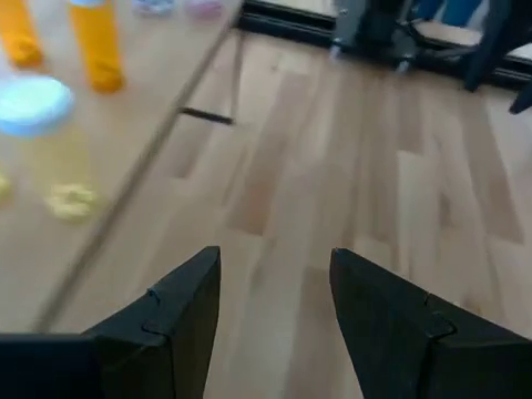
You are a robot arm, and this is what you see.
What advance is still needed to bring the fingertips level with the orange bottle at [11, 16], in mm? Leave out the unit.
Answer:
141
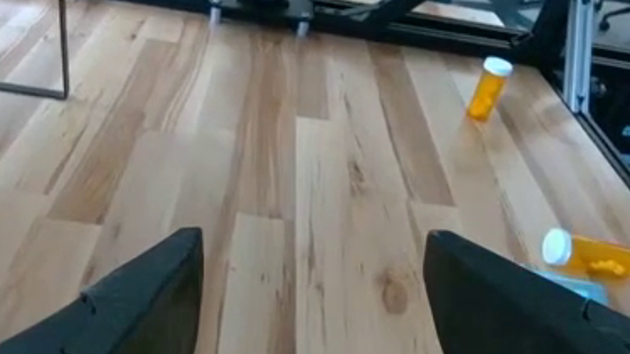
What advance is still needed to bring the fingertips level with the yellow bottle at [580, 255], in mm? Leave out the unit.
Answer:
249
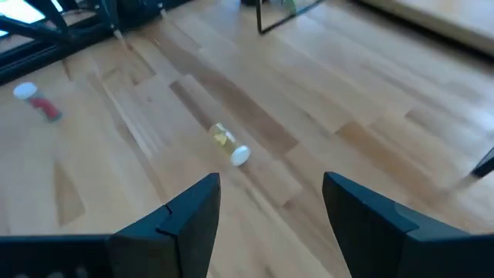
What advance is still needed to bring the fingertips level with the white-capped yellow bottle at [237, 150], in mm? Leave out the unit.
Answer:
194
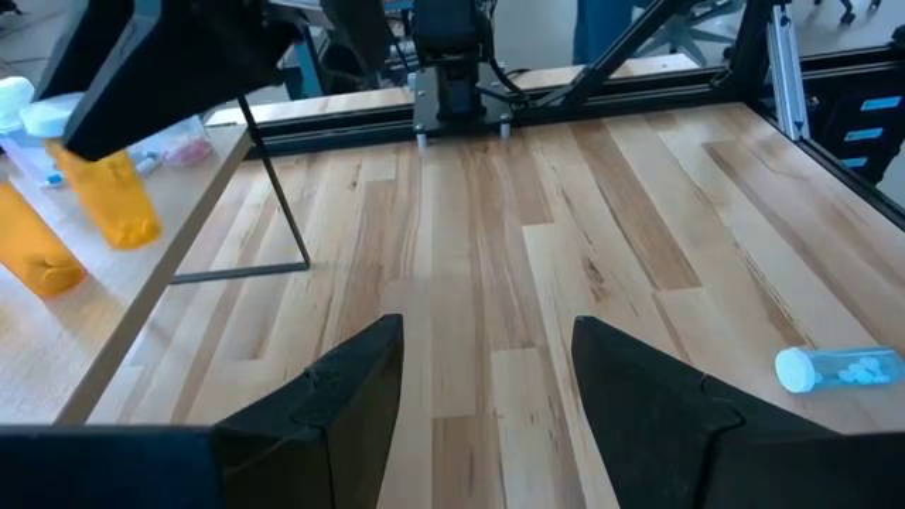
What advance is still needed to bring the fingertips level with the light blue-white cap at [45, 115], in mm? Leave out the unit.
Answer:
101
